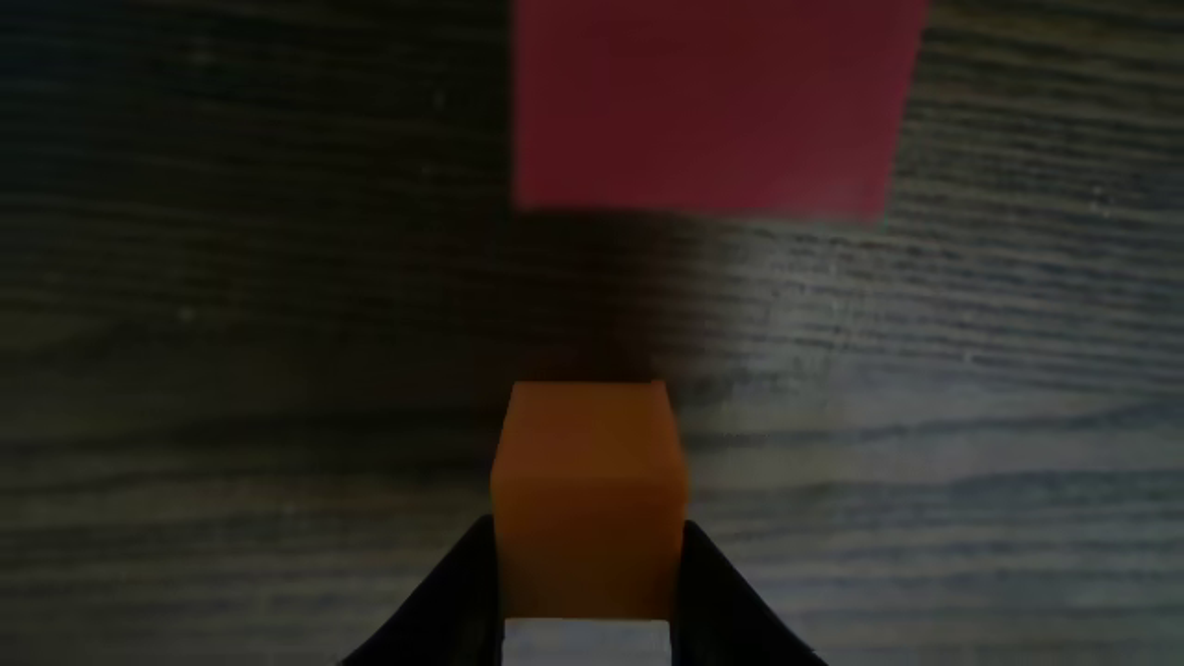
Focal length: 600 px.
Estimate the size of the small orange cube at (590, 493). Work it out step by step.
Real size ~ 3.5 cm
Endpoints: (590, 383), (590, 616)
Apparent size = 616 - 383 = 233 px
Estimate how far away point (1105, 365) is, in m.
0.102
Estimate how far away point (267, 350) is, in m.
0.102
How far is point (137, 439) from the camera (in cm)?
10.9
